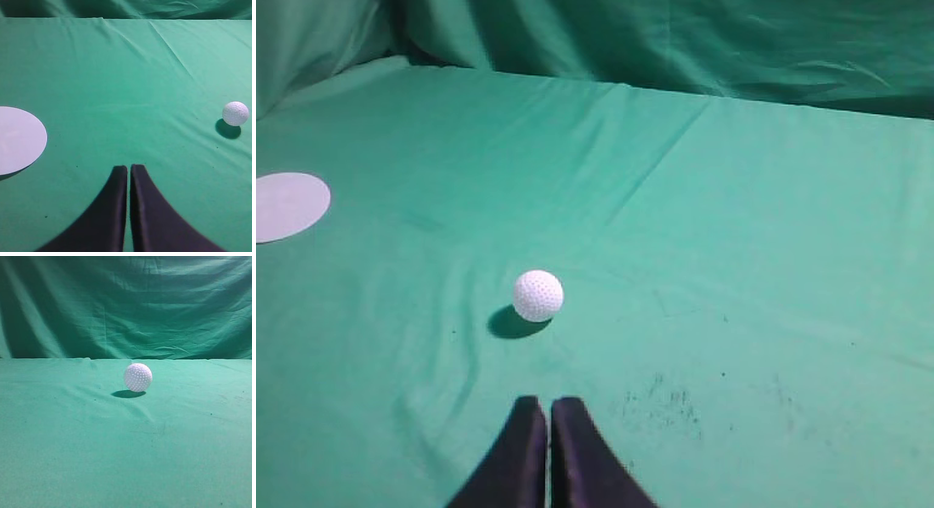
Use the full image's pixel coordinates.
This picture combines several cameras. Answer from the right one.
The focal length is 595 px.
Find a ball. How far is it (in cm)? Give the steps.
Pixel: (535, 296)
Endpoints: (538, 270), (538, 322)
Size in the image = 322 − 270 = 52 px
Real size ≈ 4.0 cm
Depth = focal length × real size ÷ size in the image = 595 × 4.0 ÷ 52 = 45.8 cm
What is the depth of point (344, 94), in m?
0.933
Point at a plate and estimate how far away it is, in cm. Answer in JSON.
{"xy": [274, 208], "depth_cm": 65.8}
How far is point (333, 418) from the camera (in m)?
0.419
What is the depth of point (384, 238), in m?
0.594
